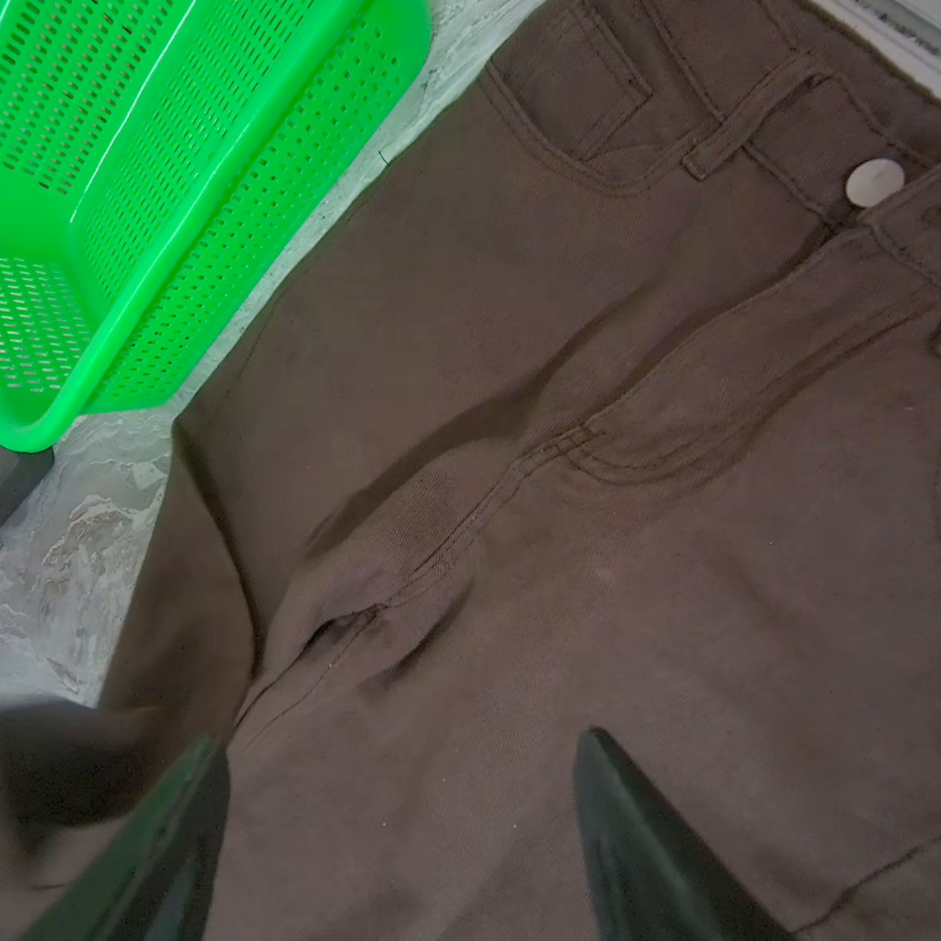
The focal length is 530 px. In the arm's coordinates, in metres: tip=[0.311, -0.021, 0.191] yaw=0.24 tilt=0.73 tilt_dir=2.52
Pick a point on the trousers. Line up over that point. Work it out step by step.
Trousers: pixel (656, 488)
Going straight down, the gripper lands at: (559, 615)
Error right in the picture ≈ 0.037 m
Error up in the picture ≈ 0.047 m
Picture right, in the arm's axes = (cos(yaw), sin(yaw)) = (cos(0.24), sin(0.24)) = (0.971, 0.238)
Picture up, in the arm's axes = (-sin(yaw), cos(yaw)) = (-0.238, 0.971)
Move = error right · picture right + error up · picture up = 0.037 · (0.971, 0.238) + 0.047 · (-0.238, 0.971) = (0.025, 0.054) m
Target = tip + move = (0.311, -0.021) + (0.025, 0.054) = (0.336, 0.033) m
Distance to move = √(0.025² + 0.054²) = 0.060 m
Lined up to begin with (within 0.02 m)? 0.060 ≥ 0.02, so no
